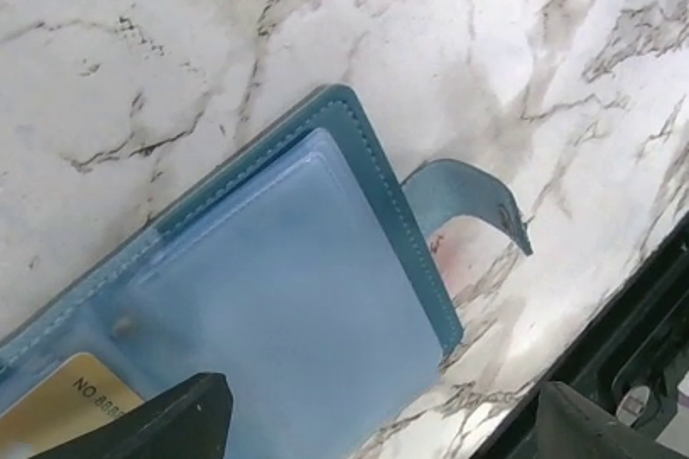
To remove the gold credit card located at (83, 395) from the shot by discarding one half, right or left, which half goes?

left

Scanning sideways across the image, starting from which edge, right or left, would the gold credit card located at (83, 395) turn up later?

right

